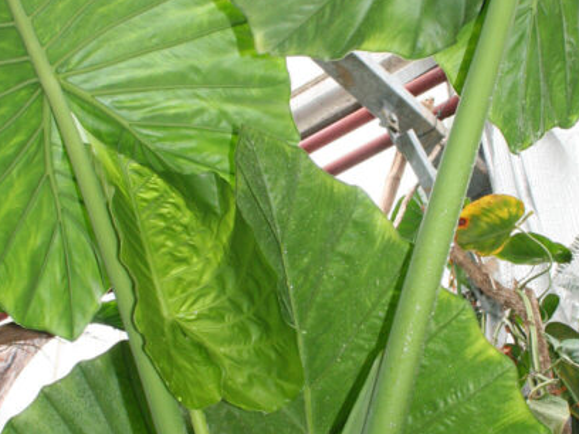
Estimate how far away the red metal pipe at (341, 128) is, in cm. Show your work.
Edges: (303, 148), (369, 112)
Physical size ≈ 32.6 cm
Size in pixels = sqrt((369 - 303)^2 + (148 - 112)^2) = 75 px
Focal length ≈ 820 px
Depth = focal length * physical size / size in pixels = 820 * 32.6 / 75 = 356.4 cm
